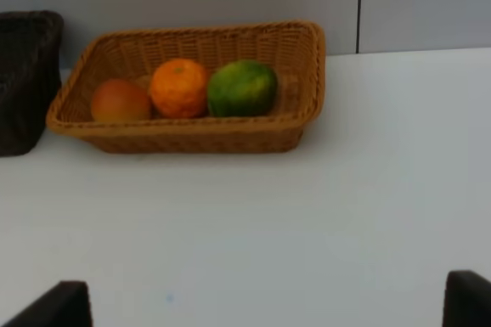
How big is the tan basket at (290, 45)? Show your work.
Physical size ≈ 28.7 cm
Edges: (63, 87), (324, 87)
Size in pixels = 324 - 63 = 261 px
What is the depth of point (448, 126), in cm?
56.1
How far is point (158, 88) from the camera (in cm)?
56.6
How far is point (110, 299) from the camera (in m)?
0.457
